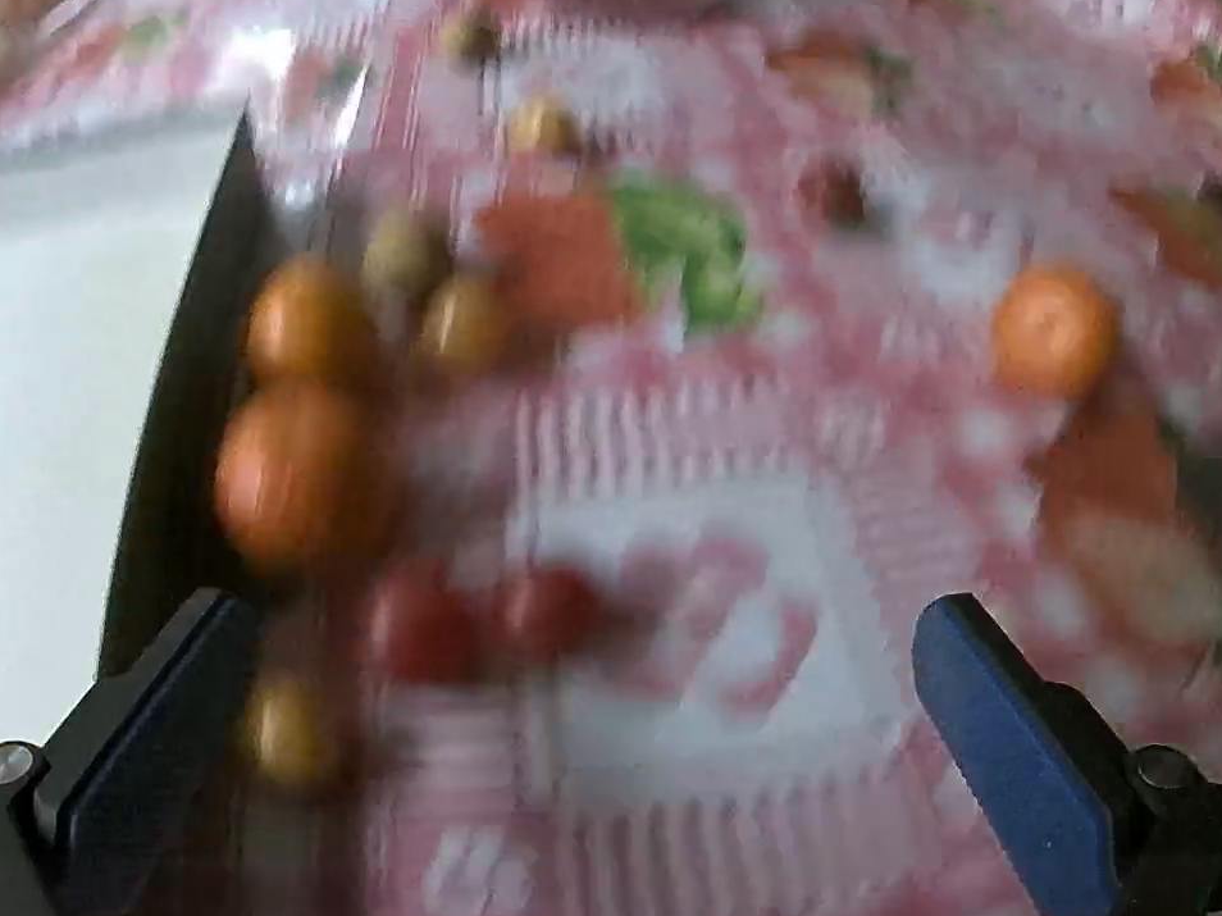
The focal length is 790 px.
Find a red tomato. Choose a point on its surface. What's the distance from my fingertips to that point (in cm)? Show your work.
Where the fingertips would meet: pixel (579, 575), depth ≈ 13.1 cm
Red tomato: pixel (419, 623), depth ≈ 13.6 cm
Forward = object depth - fingertip depth = 13.6 - 13.1 = 0.5 cm
Right of the fingertips ≈ -2.9 cm
Down from the fingertips ≈ 1.1 cm
Total distance = √(forward² + right² + down²) = √(0.5² + (-2.9)² + 1.1²) = 3.1 cm
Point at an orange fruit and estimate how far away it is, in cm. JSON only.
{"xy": [1053, 322], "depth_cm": 18.1}
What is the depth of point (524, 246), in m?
0.240
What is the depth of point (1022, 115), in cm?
32.0
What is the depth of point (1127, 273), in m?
0.239
